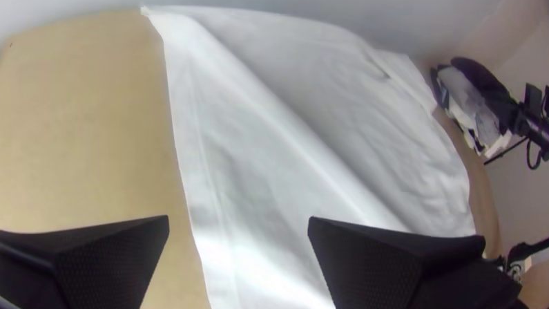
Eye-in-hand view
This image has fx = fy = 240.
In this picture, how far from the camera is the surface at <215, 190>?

The surface at <215, 190> sits about 0.200 metres away.

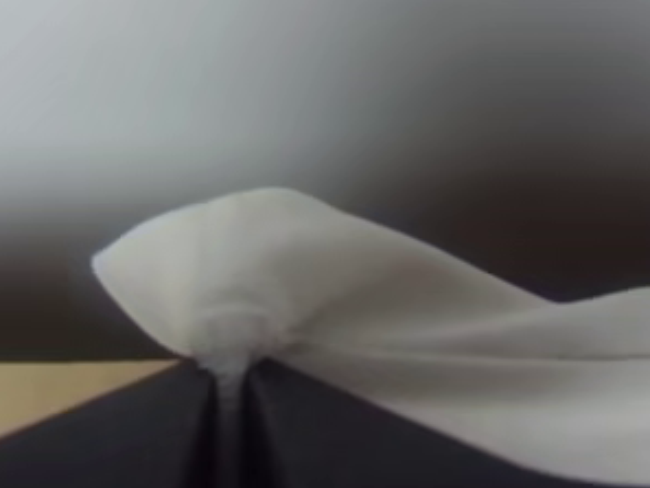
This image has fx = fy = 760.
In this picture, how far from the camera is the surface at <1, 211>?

The surface at <1, 211> sits about 0.287 metres away.

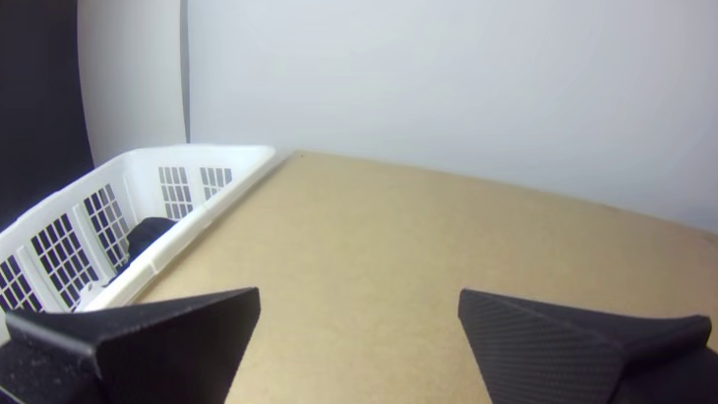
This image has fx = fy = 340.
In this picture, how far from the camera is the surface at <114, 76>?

The surface at <114, 76> sits about 0.819 metres away.

